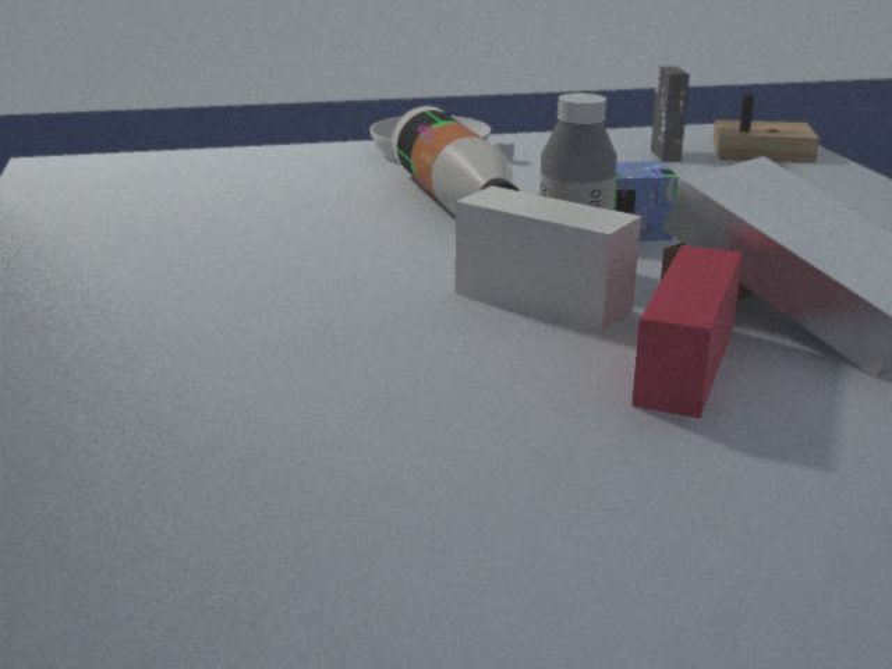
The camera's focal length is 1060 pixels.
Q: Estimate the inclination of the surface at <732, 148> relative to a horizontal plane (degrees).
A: 90
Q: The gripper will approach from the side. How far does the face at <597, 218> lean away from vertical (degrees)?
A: 90
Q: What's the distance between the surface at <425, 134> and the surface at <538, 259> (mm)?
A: 258
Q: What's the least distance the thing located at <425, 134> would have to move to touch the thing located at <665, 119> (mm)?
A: 192
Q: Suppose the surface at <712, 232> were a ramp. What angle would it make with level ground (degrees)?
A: 90
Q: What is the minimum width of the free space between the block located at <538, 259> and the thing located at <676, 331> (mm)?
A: 27
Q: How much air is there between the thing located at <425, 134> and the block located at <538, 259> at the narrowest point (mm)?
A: 63
